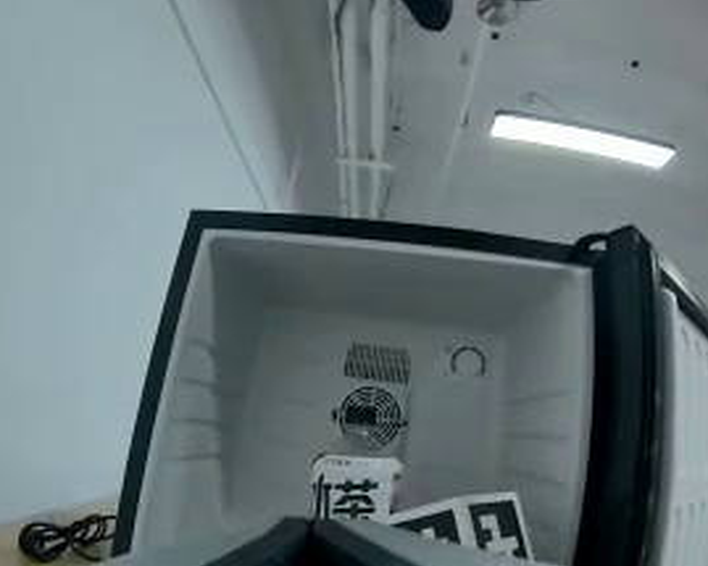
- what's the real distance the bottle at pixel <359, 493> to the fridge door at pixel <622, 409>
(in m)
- Approx. 0.220 metres
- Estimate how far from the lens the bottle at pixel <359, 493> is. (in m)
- Approx. 0.300 metres
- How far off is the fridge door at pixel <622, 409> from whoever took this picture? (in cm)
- Approx. 27.2 centimetres
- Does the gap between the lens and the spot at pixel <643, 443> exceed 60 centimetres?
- No
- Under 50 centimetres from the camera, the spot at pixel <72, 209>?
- No
